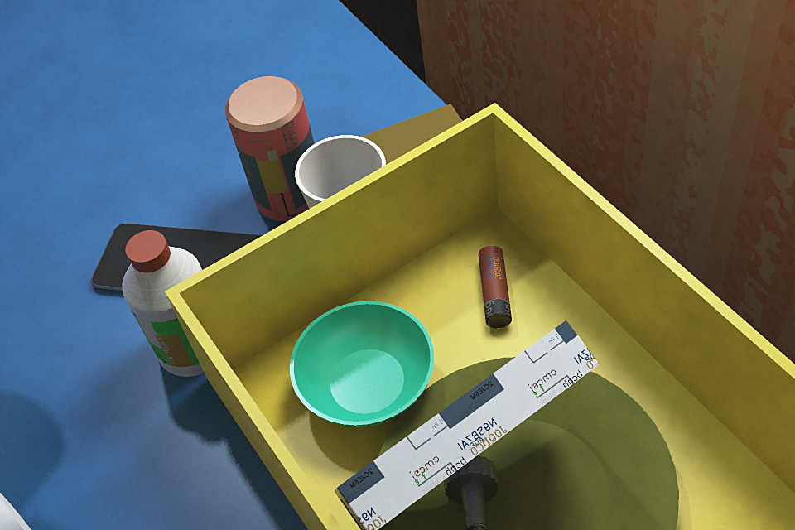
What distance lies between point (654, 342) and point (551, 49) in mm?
692

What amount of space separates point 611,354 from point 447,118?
0.910 ft

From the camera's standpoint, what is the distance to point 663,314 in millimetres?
759

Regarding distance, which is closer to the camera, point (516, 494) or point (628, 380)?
point (516, 494)

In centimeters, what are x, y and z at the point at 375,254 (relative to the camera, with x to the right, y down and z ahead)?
(-1.8, -0.9, 86.0)

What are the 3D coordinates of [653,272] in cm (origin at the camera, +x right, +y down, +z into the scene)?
(18.2, 0.5, 73.9)

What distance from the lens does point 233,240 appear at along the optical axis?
92.6cm

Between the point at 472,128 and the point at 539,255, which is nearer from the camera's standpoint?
the point at 472,128

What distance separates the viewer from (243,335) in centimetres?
82.8

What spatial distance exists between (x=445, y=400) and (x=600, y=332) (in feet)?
0.462

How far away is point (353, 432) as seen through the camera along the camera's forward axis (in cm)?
80.0

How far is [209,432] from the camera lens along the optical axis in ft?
2.684

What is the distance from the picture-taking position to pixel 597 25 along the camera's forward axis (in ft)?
4.158

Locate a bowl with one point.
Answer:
(362,363)

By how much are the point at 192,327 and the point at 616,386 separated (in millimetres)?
314

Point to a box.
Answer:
(465, 428)

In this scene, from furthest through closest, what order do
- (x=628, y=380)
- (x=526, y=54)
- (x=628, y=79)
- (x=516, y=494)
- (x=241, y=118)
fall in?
(x=526, y=54) → (x=628, y=79) → (x=241, y=118) → (x=628, y=380) → (x=516, y=494)

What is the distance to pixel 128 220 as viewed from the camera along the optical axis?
0.966 m

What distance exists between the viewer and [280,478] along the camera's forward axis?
0.733 m
